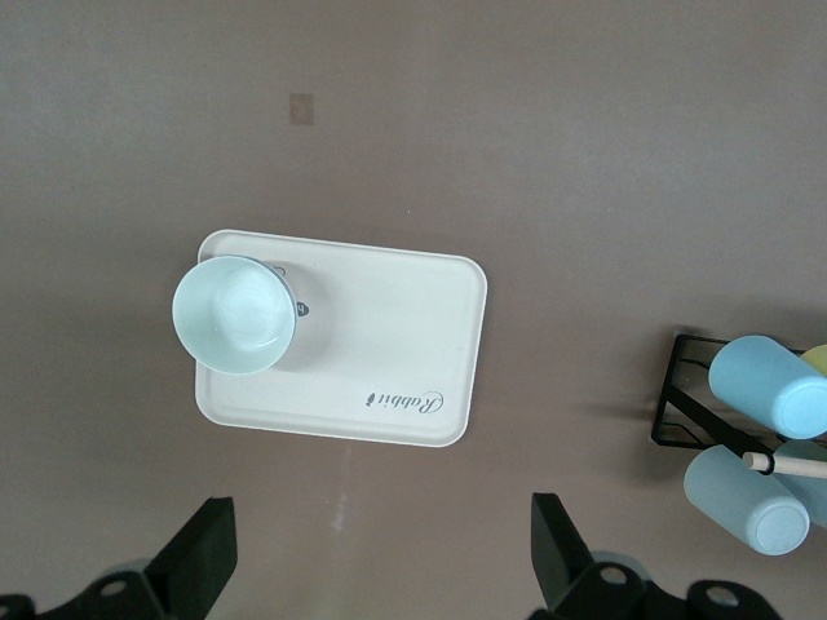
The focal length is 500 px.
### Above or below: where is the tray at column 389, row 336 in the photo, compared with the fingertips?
above

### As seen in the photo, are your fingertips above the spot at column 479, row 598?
yes

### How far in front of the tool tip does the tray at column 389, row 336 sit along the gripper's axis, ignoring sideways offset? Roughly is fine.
39 centimetres

